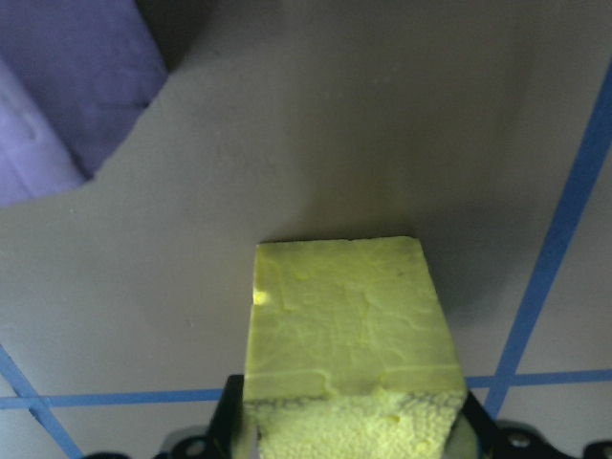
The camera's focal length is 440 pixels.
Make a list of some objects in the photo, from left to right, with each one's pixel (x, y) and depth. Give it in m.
purple cloth: [34, 163]; 0.076 m
purple cloth: [91, 67]; 0.086 m

